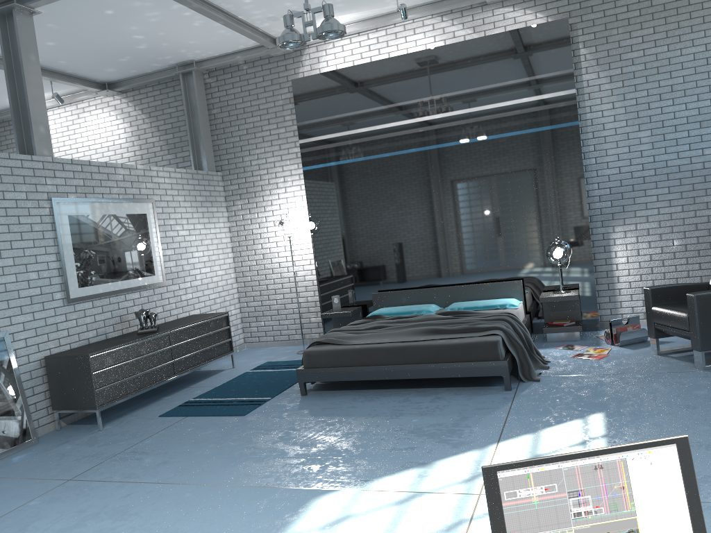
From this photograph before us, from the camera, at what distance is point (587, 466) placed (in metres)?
1.09

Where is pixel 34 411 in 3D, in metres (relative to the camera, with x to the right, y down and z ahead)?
(-2.81, 1.27, 5.40)

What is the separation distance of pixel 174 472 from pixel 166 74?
6.14 metres

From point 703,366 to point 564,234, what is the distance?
2385 millimetres

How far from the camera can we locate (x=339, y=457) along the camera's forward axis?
158 inches

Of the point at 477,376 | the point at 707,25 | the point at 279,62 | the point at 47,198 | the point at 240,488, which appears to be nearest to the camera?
the point at 240,488

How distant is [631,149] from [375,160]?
2924 millimetres

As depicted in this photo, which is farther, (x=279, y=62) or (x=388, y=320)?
(x=279, y=62)

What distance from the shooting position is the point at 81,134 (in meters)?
9.38

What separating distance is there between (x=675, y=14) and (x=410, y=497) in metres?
5.96

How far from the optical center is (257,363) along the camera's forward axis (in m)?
7.53

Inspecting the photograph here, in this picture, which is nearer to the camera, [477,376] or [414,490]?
[414,490]

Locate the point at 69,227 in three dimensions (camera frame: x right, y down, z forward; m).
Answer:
(-2.76, -0.38, 5.95)

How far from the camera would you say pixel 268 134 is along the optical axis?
27.2 feet

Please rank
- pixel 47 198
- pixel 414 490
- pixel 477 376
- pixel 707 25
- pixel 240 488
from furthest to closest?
pixel 707 25 > pixel 47 198 > pixel 477 376 > pixel 240 488 > pixel 414 490

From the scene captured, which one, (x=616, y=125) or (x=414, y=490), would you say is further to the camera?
(x=616, y=125)

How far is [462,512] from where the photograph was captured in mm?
3049

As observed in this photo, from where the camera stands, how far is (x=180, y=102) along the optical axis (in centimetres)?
873

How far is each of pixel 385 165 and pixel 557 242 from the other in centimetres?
227

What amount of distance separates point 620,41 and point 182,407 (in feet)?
19.6

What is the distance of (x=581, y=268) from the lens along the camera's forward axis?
6.96 metres

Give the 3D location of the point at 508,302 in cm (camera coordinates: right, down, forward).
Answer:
(166, 40, 668)

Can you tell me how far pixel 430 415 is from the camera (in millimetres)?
4656
